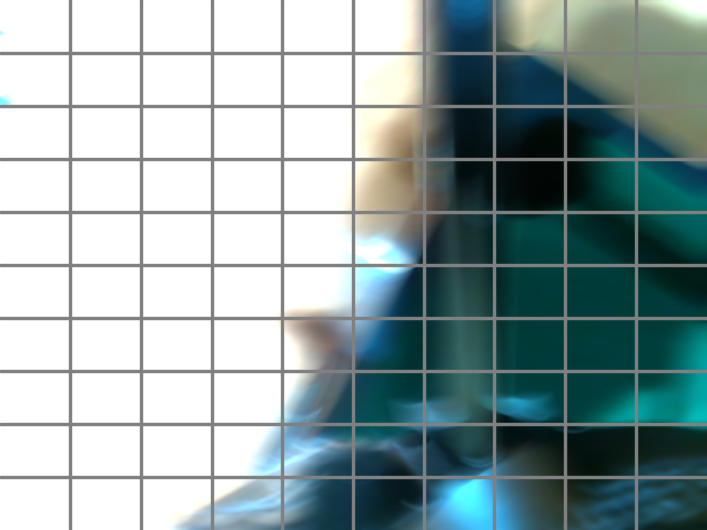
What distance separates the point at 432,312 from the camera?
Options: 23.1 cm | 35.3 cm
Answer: 23.1 cm
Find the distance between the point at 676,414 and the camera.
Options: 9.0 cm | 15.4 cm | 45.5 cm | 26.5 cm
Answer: 26.5 cm
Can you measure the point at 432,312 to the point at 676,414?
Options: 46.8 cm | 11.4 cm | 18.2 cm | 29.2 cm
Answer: 11.4 cm
